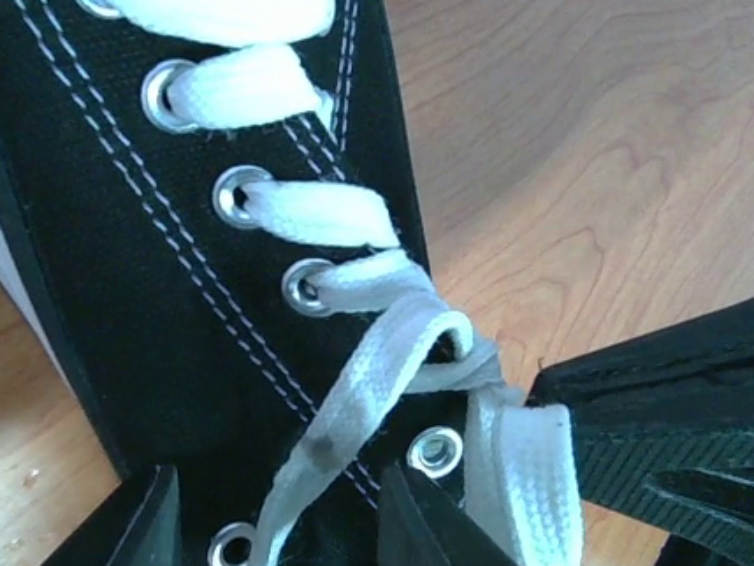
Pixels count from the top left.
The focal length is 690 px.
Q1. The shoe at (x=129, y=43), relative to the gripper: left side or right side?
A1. Left.

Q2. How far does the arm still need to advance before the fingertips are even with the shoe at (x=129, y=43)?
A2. 0.019m.

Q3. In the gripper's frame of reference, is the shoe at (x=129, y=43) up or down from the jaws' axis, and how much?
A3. Up by 0.060m.

